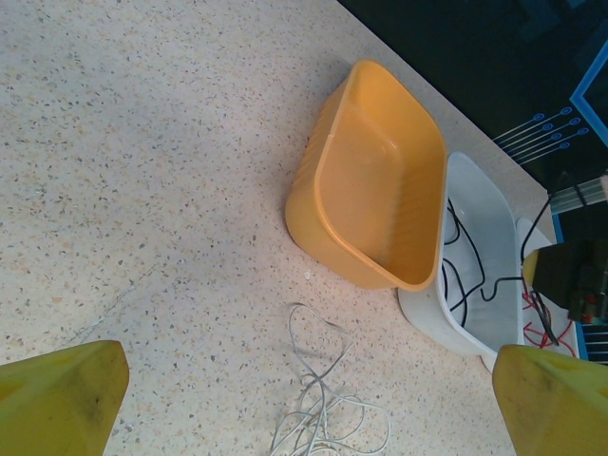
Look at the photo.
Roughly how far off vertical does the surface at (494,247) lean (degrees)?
2 degrees
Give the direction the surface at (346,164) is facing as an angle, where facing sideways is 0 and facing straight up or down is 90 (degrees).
90 degrees
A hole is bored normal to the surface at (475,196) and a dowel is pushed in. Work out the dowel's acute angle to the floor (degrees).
7 degrees
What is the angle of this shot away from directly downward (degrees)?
42 degrees
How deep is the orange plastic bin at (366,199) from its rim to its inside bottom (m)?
0.063 m
